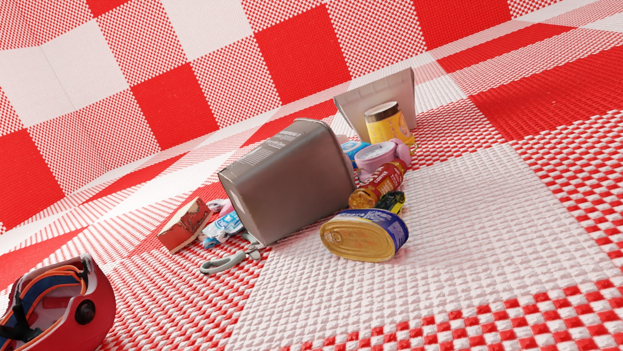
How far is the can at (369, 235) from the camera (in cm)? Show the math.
Edge pixels: (319, 235), (408, 235)
Real size across the view ~ 14.2 cm
Size in pixels = 408 - 319 = 89 px
Focal length ~ 450 px
Distance = focal length * real size / size in pixels = 450 * 14.2 / 89 = 71.8 cm
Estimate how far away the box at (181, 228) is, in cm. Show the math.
Edge pixels: (206, 204), (164, 245)
Real size across the view ~ 15.0 cm
Size in pixels = sqrt((206 - 164)**2 + (245 - 204)**2) = 59 px
Distance = focal length * real size / size in pixels = 450 * 15.0 / 59 = 114.4 cm
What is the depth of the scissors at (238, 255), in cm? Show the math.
Edge pixels: (205, 274), (254, 237)
Real size across the view ~ 12.7 cm
Size in pixels = sqrt((254 - 205)**2 + (274 - 237)**2) = 61 px
Distance = focal length * real size / size in pixels = 450 * 12.7 / 61 = 93.7 cm
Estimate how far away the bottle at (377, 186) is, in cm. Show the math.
Edge pixels: (351, 209), (403, 160)
Real size across the view ~ 14.3 cm
Size in pixels = sqrt((403 - 351)**2 + (209 - 160)**2) = 71 px
Distance = focal length * real size / size in pixels = 450 * 14.3 / 71 = 90.6 cm
